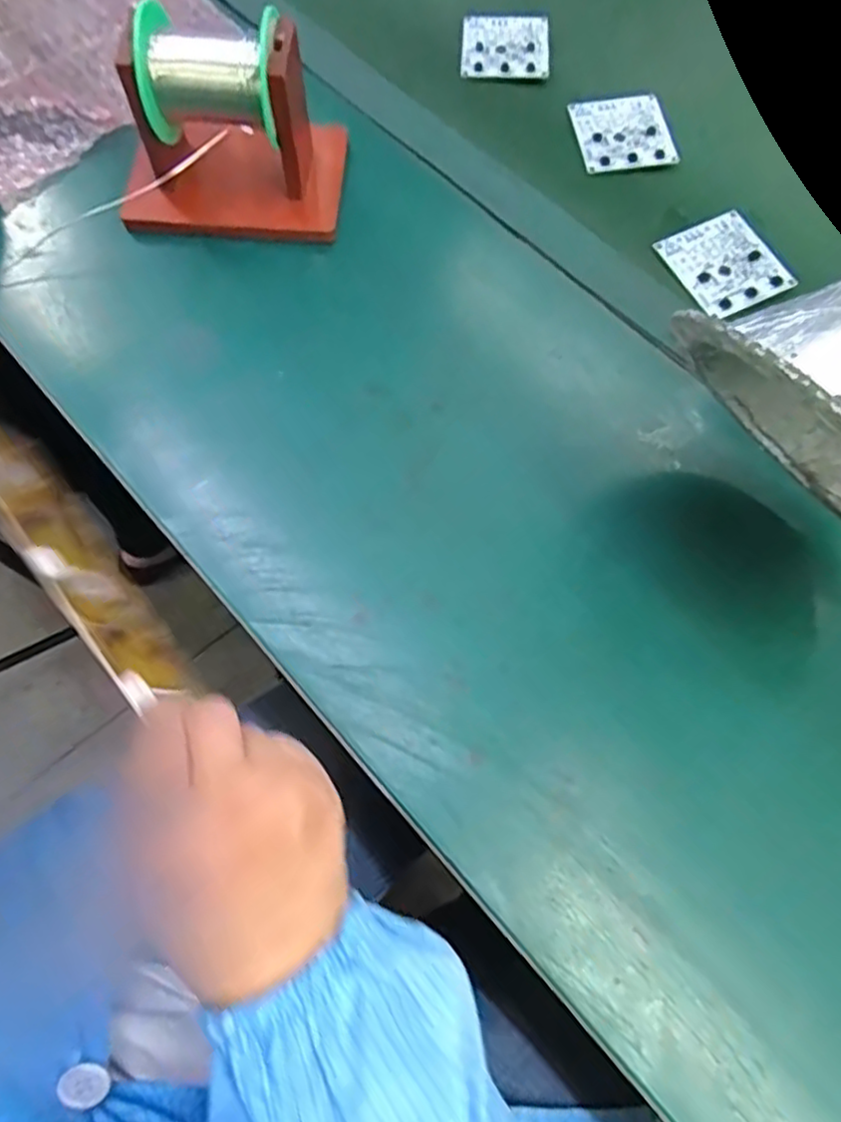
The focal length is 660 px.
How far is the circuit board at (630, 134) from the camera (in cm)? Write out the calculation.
Endpoints: (576, 140), (669, 129)
Physical size ~ 7.0 cm
Size in pixels = sqrt((669 - 576)**2 + (140 - 129)**2) = 94 px
Distance = focal length * physical size / size in pixels = 660 * 7.0 / 94 = 49.1 cm
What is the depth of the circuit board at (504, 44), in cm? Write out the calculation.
Endpoints: (460, 49), (550, 49)
Physical size ~ 7.0 cm
Size in pixels = 550 - 460 = 90 px
Distance = focal length * physical size / size in pixels = 660 * 7.0 / 90 = 51.3 cm
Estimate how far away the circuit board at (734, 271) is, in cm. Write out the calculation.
Endpoints: (653, 246), (797, 284)
Physical size ~ 10.0 cm
Size in pixels = sqrt((797 - 653)**2 + (284 - 246)**2) = 149 px
Distance = focal length * physical size / size in pixels = 660 * 10.0 / 149 = 44.3 cm
